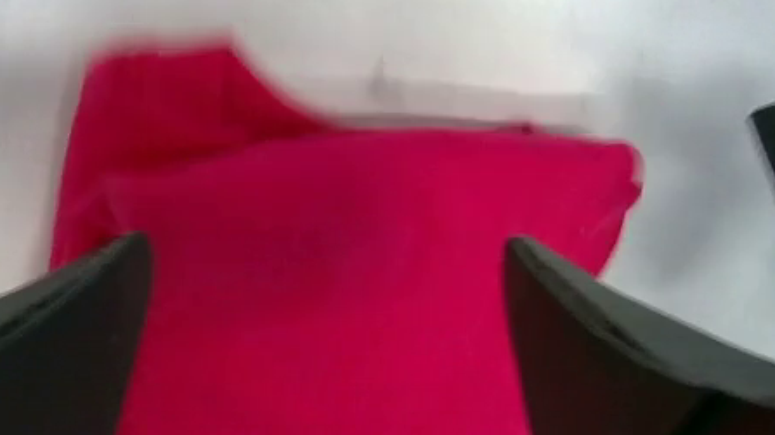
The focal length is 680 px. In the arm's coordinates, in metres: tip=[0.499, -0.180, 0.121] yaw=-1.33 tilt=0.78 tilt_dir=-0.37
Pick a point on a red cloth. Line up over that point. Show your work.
Red cloth: pixel (323, 422)
Where the gripper would land: (205, 155)
Offset right in the image: about 0.040 m
Offset up in the image: about -0.113 m
Image right, in the arm's axes = (cos(yaw), sin(yaw)) = (cos(-1.33), sin(-1.33)) = (0.238, -0.971)
Image up, in the arm's axes = (-sin(yaw), cos(yaw)) = (0.971, 0.238)
Move = offset right * image right + offset up * image up = 0.040 * (0.238, -0.971) + (-0.113) * (0.971, 0.238) = (-0.100, -0.066) m
Goal = tip + move = (0.499, -0.180) + (-0.100, -0.066) = (0.399, -0.246) m
Length of the move = sqrt((-0.100)^2 + (-0.066)^2) = 0.120 m
Lined up before moving (within 0.02 m)? 0.120 >= 0.02, so no
